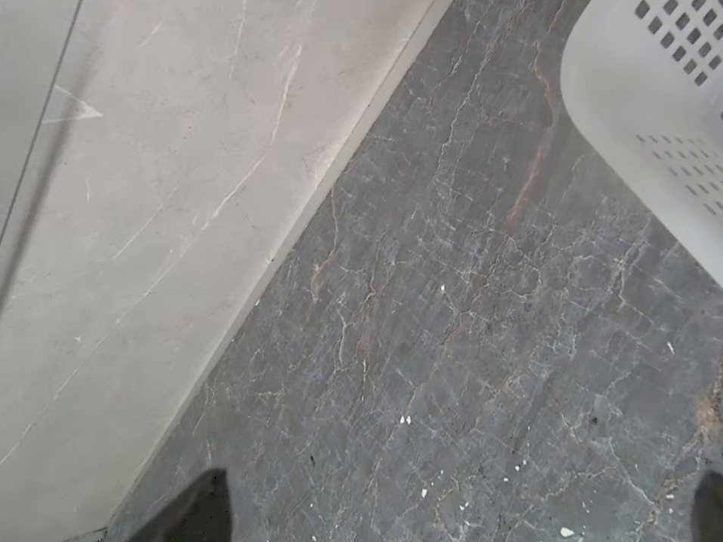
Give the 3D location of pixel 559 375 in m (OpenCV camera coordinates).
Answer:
(0.133, 0.065, 0.330)

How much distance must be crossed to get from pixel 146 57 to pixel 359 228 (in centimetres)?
20.6

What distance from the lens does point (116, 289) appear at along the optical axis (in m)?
0.549

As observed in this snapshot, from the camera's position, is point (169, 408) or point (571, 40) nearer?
point (571, 40)

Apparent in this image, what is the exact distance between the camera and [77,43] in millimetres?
358

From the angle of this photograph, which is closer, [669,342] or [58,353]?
[669,342]

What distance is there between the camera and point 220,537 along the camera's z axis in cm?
10.0

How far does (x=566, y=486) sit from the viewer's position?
1.075ft

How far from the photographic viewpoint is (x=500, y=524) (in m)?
0.367

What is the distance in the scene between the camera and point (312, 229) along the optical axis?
1.748 ft

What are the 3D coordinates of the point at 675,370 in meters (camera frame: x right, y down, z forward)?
(0.182, 0.056, 0.273)

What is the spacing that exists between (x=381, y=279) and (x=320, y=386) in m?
0.125

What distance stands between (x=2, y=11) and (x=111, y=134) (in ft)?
0.335

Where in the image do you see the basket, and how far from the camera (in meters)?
(633, 65), 0.216 meters

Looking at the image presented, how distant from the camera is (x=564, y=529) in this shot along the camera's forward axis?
0.330 meters

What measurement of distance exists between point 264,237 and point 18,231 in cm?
20.3

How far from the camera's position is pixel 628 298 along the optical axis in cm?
29.3

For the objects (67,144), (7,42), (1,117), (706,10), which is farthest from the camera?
(67,144)
